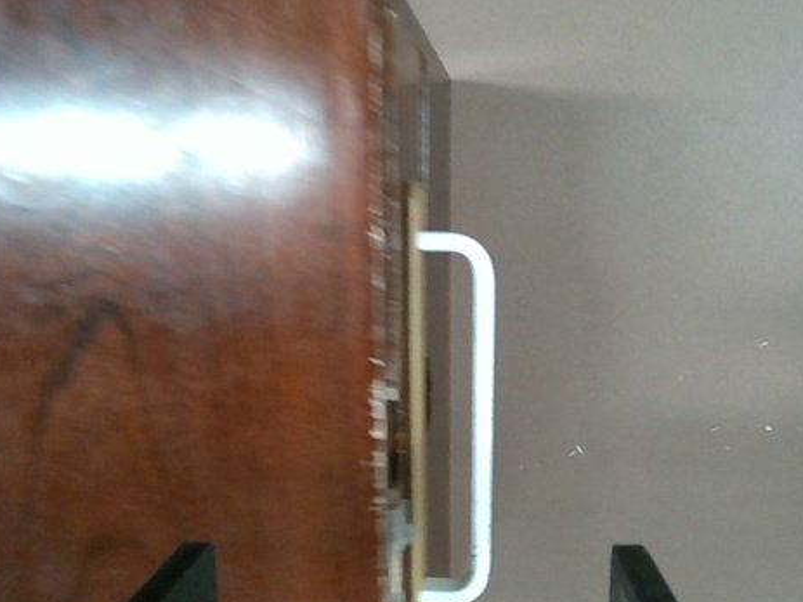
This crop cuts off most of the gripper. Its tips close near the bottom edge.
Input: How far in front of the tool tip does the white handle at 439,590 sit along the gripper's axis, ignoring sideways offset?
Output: 5.6 inches.
